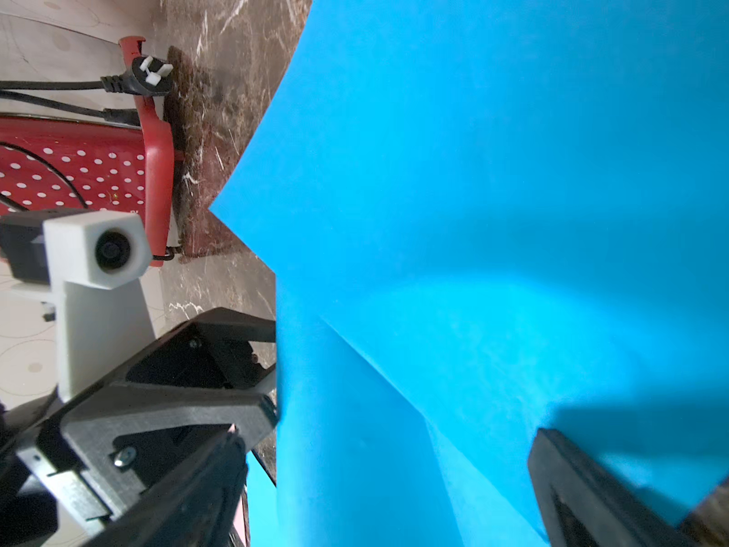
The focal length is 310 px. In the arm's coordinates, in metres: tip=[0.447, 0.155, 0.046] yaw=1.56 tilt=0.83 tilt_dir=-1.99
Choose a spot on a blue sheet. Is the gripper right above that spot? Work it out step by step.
Blue sheet: pixel (640, 302)
Going straight down, the gripper lands at: (430, 416)
Gap right in the image: about 0.052 m
Gap up in the image: about 0.048 m
Image right, in the arm's axes = (cos(yaw), sin(yaw)) = (cos(1.56), sin(1.56)) = (0.011, 1.000)
Image up, in the arm's axes = (-sin(yaw), cos(yaw)) = (-1.000, 0.011)
Move = gap right * image right + gap up * image up = 0.052 * (0.011, 1.000) + 0.048 * (-1.000, 0.011) = (-0.047, 0.053) m
New position = tip + move = (0.447, 0.155) + (-0.047, 0.053) = (0.400, 0.208) m
Distance to move = sqrt((-0.047)^2 + 0.053^2) = 0.071 m
Lined up (within 0.02 m)? 0.071 >= 0.02, so no
